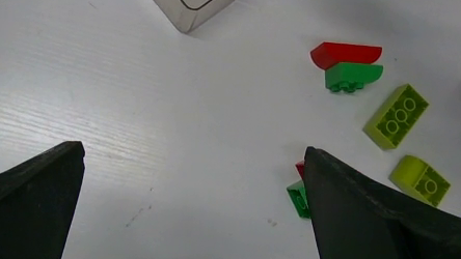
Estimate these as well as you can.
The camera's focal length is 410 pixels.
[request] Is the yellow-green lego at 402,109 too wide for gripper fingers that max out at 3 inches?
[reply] nope
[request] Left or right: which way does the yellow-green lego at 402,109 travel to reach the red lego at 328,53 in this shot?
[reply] left
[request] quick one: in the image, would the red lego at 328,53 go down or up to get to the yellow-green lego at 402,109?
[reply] down
